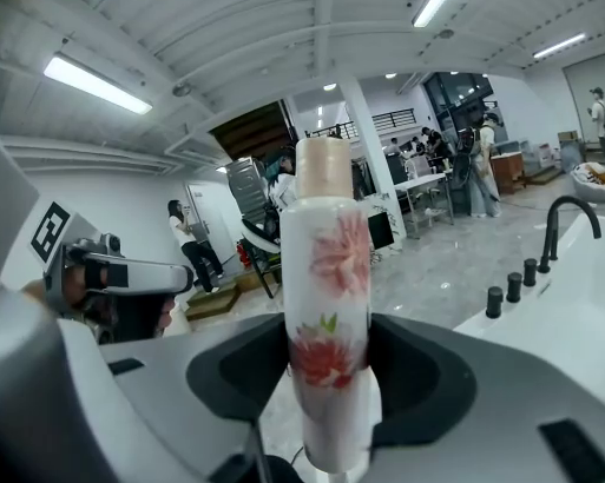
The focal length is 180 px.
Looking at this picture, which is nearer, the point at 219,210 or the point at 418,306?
the point at 418,306

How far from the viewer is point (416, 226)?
2197 millimetres

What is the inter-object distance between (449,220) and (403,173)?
3.771 feet

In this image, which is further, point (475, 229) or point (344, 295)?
point (475, 229)

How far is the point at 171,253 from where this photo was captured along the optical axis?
9.592 ft

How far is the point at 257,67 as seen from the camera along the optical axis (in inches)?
67.29

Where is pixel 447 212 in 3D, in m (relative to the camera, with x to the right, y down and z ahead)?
(2.632, -0.498, 2.578)

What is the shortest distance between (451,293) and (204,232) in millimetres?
4423

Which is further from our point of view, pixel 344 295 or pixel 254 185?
pixel 254 185

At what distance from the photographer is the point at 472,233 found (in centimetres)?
163.9

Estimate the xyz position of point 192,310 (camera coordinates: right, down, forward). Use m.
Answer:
(-1.777, 1.113, 2.637)

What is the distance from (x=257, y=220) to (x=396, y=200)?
217.6cm

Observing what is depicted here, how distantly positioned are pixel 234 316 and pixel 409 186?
290.4 centimetres

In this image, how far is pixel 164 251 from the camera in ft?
9.215

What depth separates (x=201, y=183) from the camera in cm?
429.6

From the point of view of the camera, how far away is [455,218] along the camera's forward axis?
2.228 meters

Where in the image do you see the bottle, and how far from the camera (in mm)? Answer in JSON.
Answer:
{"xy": [328, 280], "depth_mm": 81}

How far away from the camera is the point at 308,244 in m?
0.083
